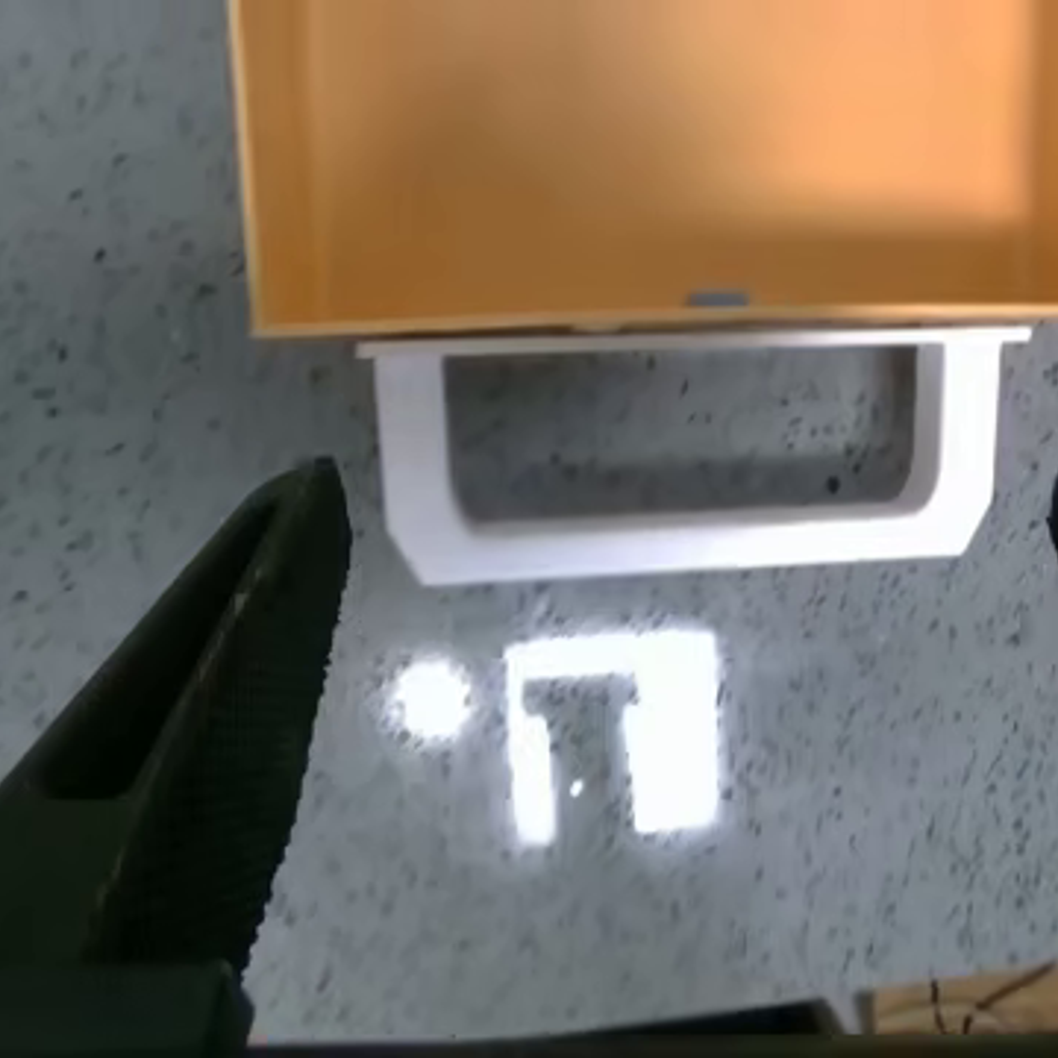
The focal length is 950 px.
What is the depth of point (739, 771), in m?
0.274
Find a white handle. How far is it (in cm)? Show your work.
Location: (915, 527)
Endpoints: (383, 463), (991, 448)
Size in the image = sqrt((991 - 383)^2 + (463 - 448)^2) = 608 px
Physical size ≈ 14.5 cm
Depth = focal length * physical size / size in the image = 950 * 14.5 / 608 = 22.7 cm
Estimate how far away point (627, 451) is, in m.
0.255
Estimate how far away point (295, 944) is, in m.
0.262
